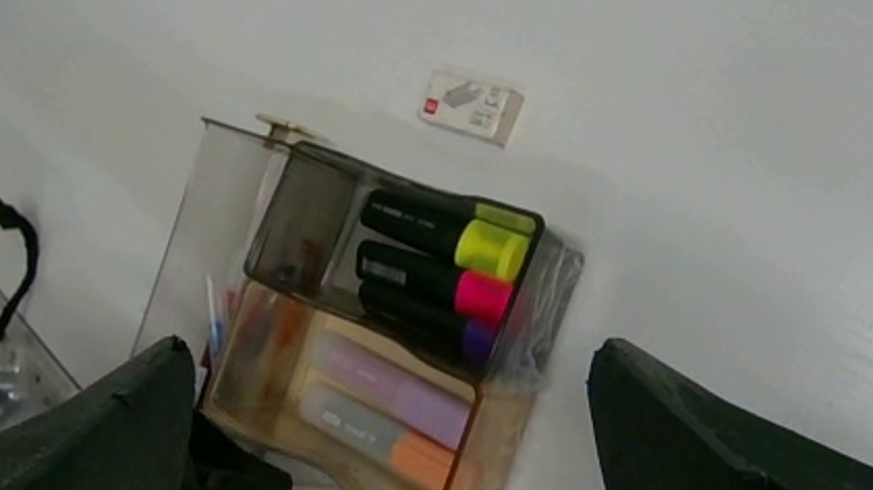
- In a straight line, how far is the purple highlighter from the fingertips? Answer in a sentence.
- Measured at the fingertips, my distance to the purple highlighter is 30.9 centimetres.
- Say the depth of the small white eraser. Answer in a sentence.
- From where the picture was taken, the small white eraser is about 44.8 centimetres away.
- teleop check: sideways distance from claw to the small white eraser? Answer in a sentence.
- Measured left/right from the fingertips, the small white eraser sits 4.1 centimetres to the right.
